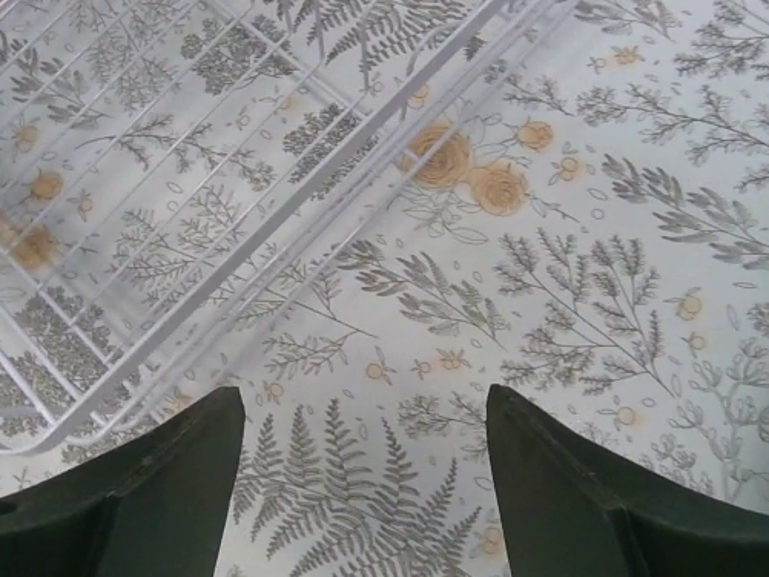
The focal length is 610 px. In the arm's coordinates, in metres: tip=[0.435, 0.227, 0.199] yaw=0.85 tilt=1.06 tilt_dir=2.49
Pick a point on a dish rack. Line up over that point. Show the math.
Dish rack: at (181, 32)
Going straight down, the gripper lands at: (405, 419)
Offset right in the picture ≈ -0.139 m
Offset up in the picture ≈ 0.239 m
Picture right, in the arm's axes = (cos(yaw), sin(yaw)) = (cos(0.85), sin(0.85)) = (0.660, 0.751)
Picture up, in the arm's axes = (-sin(yaw), cos(yaw)) = (-0.751, 0.660)
Move = offset right × picture right + offset up × picture up = -0.139 × (0.660, 0.751) + 0.239 × (-0.751, 0.660) = (-0.271, 0.053) m
New position = tip + move = (0.435, 0.227) + (-0.271, 0.053) = (0.164, 0.280) m
Distance to move = √((-0.271)² + 0.053²) = 0.276 m
Lined up before moving (within 0.02 m)? 0.276 ≥ 0.02, so no
